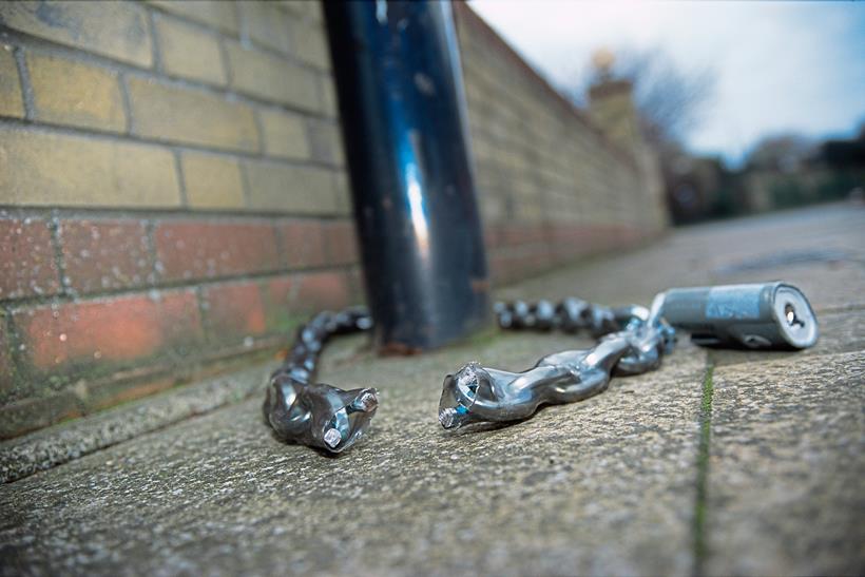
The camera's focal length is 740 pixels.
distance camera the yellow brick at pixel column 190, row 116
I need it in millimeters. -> About 655 mm
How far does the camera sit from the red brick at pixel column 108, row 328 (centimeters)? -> About 56.4 cm
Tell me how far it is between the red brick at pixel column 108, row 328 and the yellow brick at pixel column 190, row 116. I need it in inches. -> About 8.1 in
